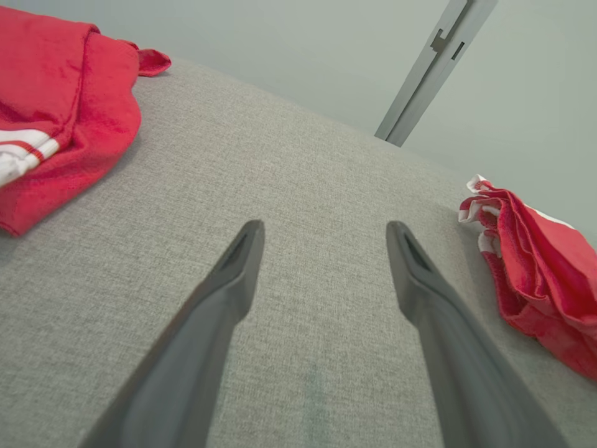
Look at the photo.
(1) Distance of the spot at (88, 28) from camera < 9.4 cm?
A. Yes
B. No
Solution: B
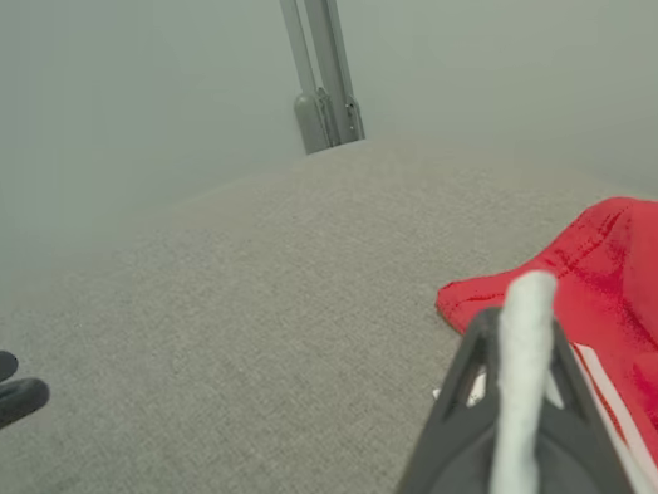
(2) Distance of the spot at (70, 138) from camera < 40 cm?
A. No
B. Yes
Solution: A
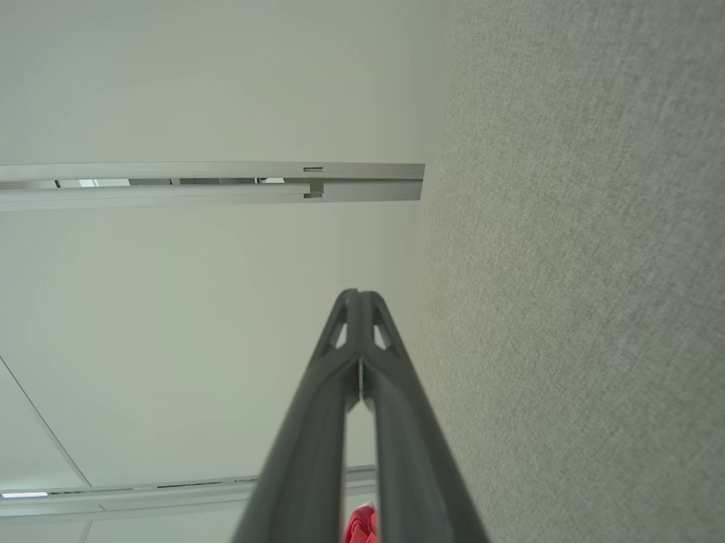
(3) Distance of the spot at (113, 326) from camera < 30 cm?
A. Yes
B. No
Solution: B
